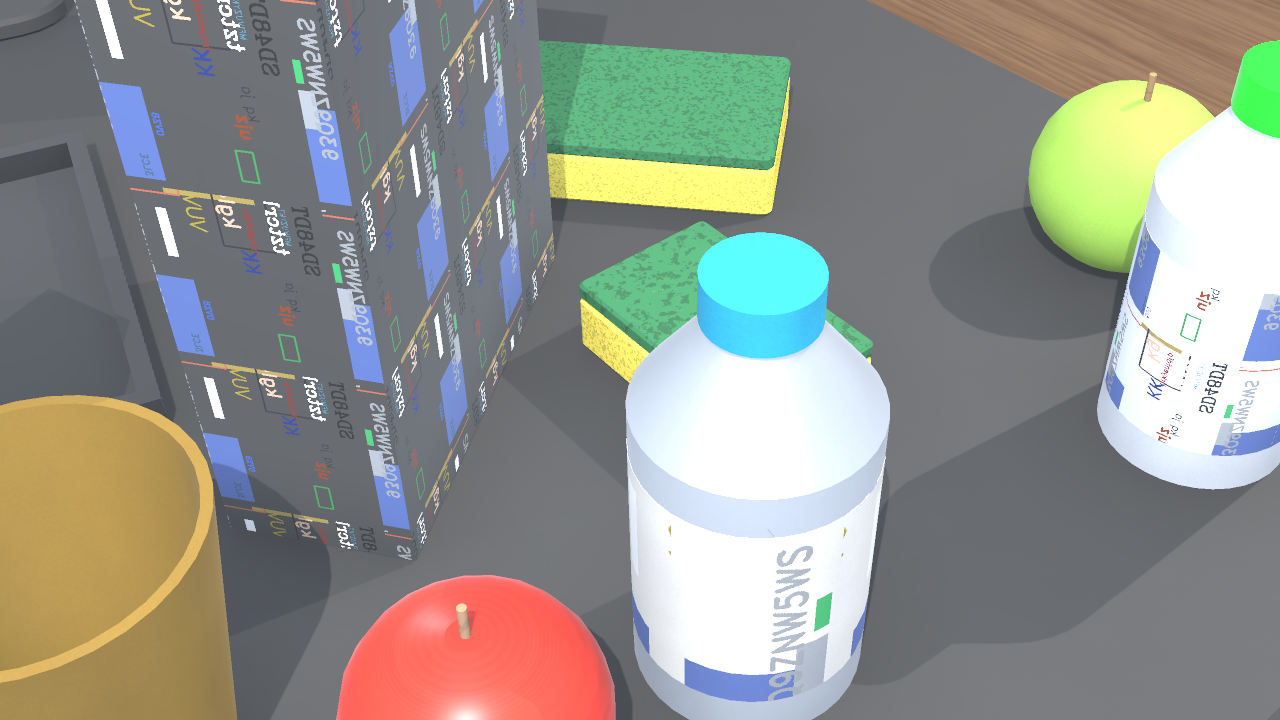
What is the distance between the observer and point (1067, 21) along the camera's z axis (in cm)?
218.0

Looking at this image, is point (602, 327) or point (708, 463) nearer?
point (708, 463)

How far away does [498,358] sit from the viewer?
0.521 metres

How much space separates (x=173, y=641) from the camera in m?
0.342

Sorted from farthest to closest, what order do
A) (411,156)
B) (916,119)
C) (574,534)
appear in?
(916,119) > (574,534) > (411,156)

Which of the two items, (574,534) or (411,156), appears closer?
(411,156)

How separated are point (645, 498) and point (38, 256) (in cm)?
30.9

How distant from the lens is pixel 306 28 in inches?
13.56

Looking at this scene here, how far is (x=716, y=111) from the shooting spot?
595 mm

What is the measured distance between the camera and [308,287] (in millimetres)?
399

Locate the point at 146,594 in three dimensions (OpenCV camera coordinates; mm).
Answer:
(-131, 62, 410)

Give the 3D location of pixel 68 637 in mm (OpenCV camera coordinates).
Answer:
(-154, 75, 414)

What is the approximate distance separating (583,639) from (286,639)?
111 mm

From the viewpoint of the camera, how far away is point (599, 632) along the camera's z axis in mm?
446

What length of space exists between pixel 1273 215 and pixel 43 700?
0.332 metres

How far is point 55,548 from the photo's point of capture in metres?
0.399

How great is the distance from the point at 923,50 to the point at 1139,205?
0.185 meters
